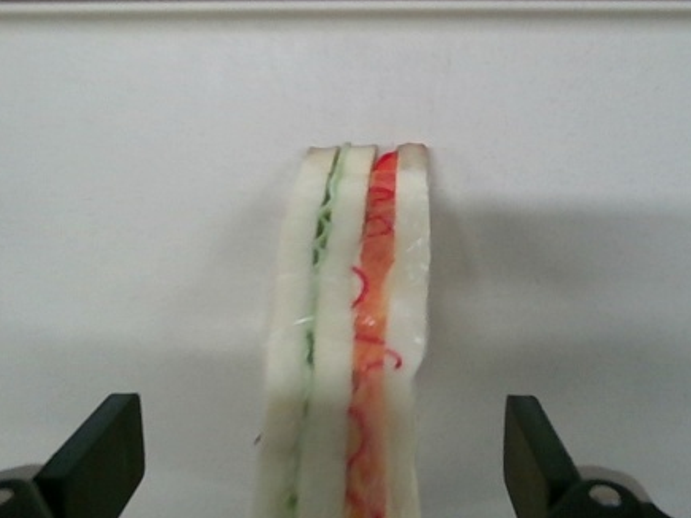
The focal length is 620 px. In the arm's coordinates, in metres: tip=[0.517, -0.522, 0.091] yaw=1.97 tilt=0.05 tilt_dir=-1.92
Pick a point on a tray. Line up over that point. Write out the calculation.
Tray: pixel (625, 216)
Spot straight below the gripper: (333, 384)
Gap right in the image ~ 0.107 m
Gap up in the image ~ 0.036 m
Image right, in the arm's axes = (cos(yaw), sin(yaw)) = (cos(1.97), sin(1.97)) = (-0.389, 0.921)
Image up, in the arm's axes = (-sin(yaw), cos(yaw)) = (-0.921, -0.389)
Move = gap right * image right + gap up * image up = 0.107 * (-0.389, 0.921) + 0.036 * (-0.921, -0.389) = (-0.075, 0.085) m
Target = tip + move = (0.517, -0.522) + (-0.075, 0.085) = (0.442, -0.437) m
Length of the move = sqrt((-0.075)**2 + 0.085**2) = 0.113 m
Lined up before the move (within 0.02 m)? 0.113 >= 0.02, so no
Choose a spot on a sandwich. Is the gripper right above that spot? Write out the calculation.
Sandwich: pixel (355, 326)
Spot straight below the gripper: (333, 384)
Gap right in the image ~ 0.006 m
Gap up in the image ~ 0.013 m
Image right, in the arm's axes = (cos(yaw), sin(yaw)) = (cos(1.97), sin(1.97)) = (-0.389, 0.921)
Image up, in the arm's axes = (-sin(yaw), cos(yaw)) = (-0.921, -0.389)
Move = gap right * image right + gap up * image up = 0.006 * (-0.389, 0.921) + 0.013 * (-0.921, -0.389) = (-0.014, 0.000) m
Target = tip + move = (0.517, -0.522) + (-0.014, 0.000) = (0.503, -0.522) m
Length of the move = sqrt((-0.014)**2 + 0.000**2) = 0.014 m
Lined up (within 0.02 m)? 0.014 < 0.02, so yes
